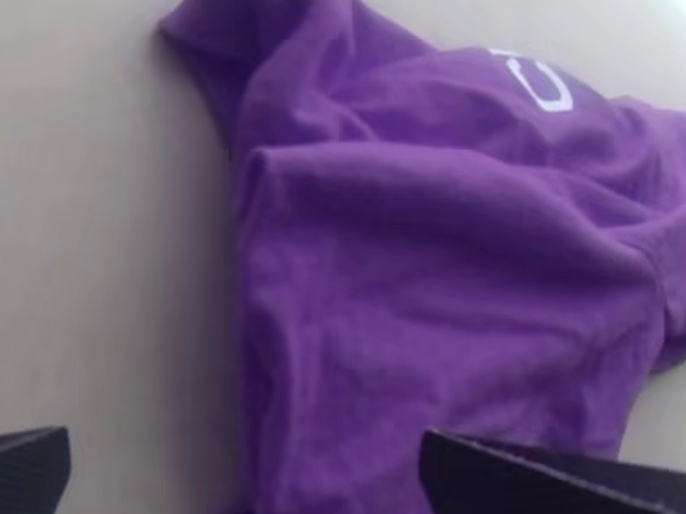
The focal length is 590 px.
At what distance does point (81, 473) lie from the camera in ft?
0.45

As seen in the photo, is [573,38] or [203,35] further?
[573,38]

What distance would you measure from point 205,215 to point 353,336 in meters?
0.05

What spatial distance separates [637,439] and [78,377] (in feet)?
1.14

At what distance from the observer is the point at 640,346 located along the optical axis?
8.98 inches

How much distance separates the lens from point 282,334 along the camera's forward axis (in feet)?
0.43

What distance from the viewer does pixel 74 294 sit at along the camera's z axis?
135 mm

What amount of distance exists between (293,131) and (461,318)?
6.8 centimetres

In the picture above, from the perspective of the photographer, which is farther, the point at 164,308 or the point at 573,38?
the point at 573,38

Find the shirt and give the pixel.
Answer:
[456,267]

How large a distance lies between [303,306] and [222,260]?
0.118 ft

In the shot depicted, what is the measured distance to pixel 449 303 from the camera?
6.30 inches

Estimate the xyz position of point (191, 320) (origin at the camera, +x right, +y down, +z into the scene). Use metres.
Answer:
(-0.040, 0.017, 0.155)

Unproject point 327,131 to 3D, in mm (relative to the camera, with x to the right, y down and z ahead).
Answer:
(-3, -31, 146)

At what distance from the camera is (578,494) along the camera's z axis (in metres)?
0.07

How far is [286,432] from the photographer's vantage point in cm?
12.8

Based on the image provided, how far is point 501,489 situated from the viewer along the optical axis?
81mm
